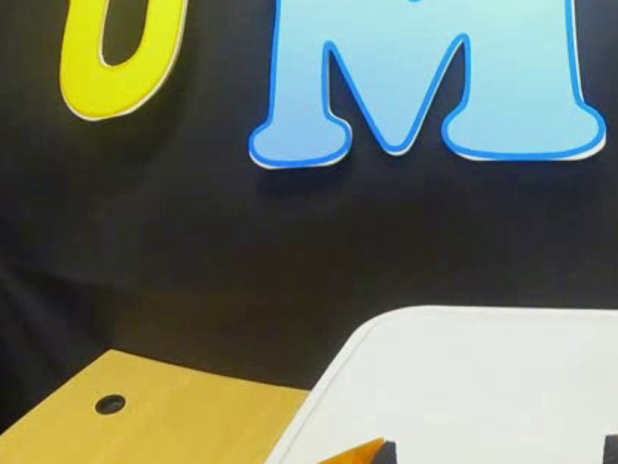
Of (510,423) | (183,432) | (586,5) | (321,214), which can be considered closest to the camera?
(510,423)

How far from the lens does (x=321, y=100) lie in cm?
46.1

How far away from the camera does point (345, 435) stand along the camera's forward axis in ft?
0.617

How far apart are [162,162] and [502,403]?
20.30 inches

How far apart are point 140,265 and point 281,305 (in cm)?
23.6

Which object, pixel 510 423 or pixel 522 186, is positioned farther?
pixel 522 186

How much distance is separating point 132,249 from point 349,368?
50.0 centimetres

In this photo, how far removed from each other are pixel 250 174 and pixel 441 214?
8.61 inches

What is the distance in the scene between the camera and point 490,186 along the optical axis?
0.420m

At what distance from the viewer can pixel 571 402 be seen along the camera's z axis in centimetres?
17.2

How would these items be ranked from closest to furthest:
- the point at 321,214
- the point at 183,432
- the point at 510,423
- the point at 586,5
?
the point at 510,423
the point at 586,5
the point at 321,214
the point at 183,432

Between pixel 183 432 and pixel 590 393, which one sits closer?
pixel 590 393

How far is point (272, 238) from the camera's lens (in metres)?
0.546

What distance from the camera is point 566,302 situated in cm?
43.0

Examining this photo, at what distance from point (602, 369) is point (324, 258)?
36.1 cm

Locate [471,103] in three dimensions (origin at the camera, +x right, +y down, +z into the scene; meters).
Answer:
(0.139, -0.133, 0.395)

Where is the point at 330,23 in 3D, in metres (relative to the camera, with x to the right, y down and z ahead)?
(0.004, -0.233, 0.437)

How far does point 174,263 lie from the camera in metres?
0.631

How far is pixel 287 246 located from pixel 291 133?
0.142 meters

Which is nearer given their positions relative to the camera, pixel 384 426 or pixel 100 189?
pixel 384 426

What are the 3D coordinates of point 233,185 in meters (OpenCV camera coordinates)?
(-0.089, -0.059, 0.544)

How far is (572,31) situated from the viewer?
343 millimetres

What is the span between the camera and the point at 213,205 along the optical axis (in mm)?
567
